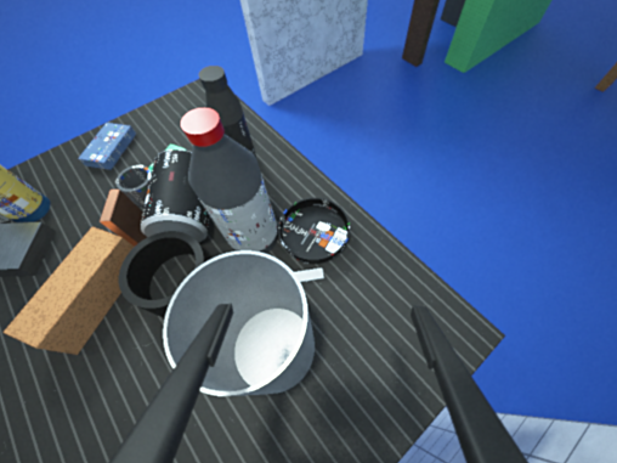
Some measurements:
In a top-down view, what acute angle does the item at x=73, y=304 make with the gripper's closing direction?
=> 71 deg.
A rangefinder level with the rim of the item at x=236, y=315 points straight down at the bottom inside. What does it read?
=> 15 centimeters.
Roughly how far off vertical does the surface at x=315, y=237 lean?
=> 90 deg.
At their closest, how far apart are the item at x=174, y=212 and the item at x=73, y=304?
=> 2 centimeters.
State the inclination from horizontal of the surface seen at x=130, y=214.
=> 90 deg.
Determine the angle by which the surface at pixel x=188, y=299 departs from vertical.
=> 0 deg.
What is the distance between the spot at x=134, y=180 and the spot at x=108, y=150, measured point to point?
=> 9 centimeters.
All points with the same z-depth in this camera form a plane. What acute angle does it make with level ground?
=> 30 deg.
